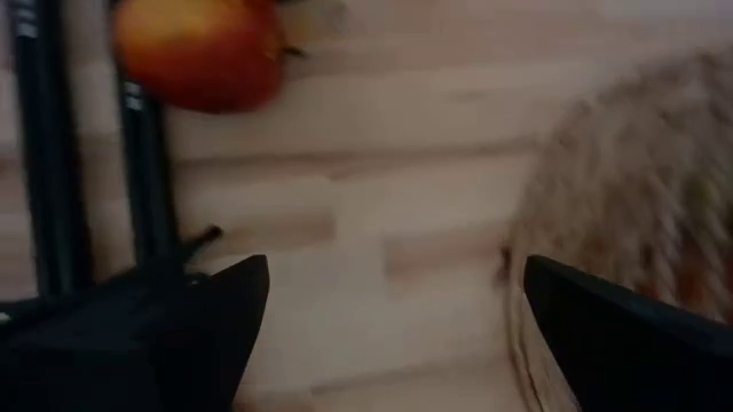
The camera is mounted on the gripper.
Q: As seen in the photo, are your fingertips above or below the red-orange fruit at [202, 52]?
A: below
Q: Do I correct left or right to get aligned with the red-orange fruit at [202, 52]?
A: left
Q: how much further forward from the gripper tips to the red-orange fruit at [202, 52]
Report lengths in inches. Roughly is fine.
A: about 4 inches
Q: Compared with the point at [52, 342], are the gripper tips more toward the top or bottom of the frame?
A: top
